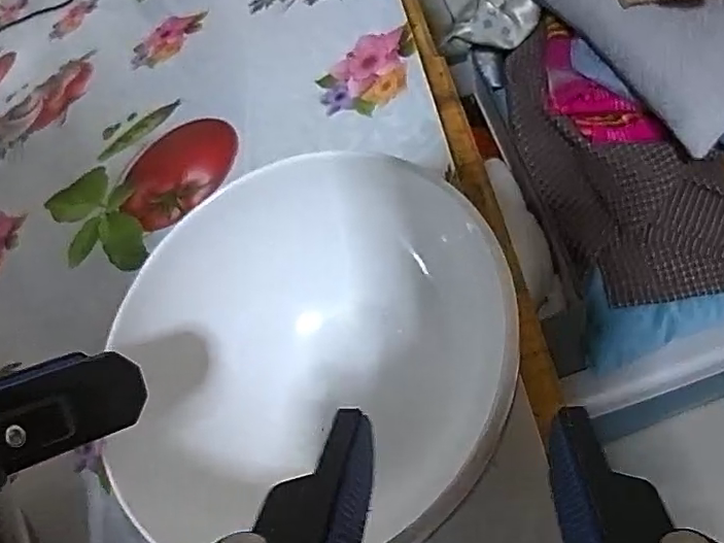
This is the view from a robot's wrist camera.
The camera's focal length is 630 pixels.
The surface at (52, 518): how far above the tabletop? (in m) 0.000 m
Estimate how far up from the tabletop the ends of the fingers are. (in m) 0.049 m
